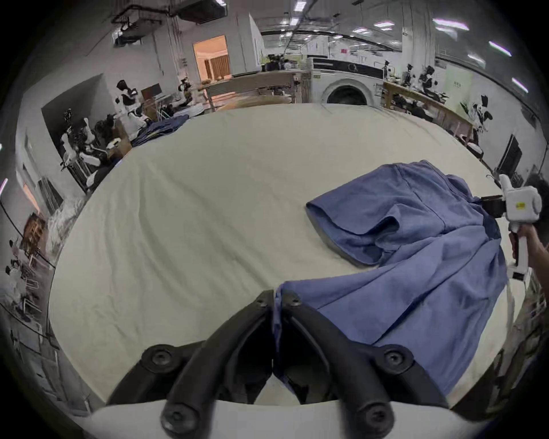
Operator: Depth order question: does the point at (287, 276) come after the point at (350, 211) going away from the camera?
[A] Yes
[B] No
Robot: B
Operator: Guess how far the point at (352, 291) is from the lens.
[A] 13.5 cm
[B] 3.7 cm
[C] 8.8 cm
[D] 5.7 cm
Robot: A
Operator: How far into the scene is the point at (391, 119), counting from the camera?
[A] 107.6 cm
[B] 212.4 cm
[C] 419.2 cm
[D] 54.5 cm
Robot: D
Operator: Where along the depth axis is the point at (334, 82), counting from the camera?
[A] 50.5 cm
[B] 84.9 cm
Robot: B
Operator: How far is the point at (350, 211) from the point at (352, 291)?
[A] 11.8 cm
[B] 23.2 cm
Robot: A
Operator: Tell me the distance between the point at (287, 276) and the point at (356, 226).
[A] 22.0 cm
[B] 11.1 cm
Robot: B
